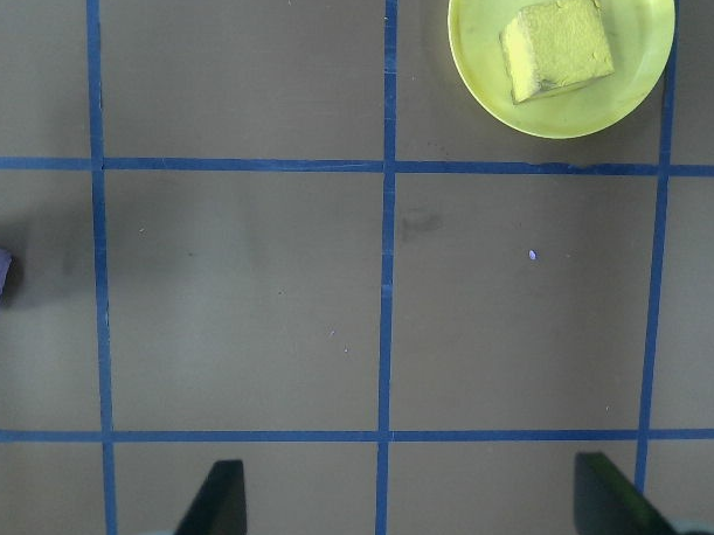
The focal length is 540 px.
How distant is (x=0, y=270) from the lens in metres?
0.45

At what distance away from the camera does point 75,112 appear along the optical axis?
1.483 ft

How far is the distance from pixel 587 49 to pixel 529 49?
0.135 ft

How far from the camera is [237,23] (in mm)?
445

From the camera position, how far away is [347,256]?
470mm

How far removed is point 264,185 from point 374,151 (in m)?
0.10

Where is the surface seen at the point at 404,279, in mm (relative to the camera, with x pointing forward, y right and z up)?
(474, 42, -11)

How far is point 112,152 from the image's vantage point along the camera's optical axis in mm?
456

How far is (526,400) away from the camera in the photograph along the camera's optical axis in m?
0.49

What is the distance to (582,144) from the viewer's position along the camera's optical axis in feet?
1.51

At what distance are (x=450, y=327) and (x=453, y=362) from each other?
0.106 feet

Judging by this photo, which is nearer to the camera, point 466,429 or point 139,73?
point 139,73

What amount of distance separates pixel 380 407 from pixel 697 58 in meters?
0.41

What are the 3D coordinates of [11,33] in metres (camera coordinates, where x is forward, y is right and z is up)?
(0.444, -0.283, 0.192)

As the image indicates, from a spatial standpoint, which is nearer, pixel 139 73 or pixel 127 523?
pixel 139 73

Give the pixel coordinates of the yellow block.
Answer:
(557, 42)

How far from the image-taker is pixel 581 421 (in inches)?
19.39
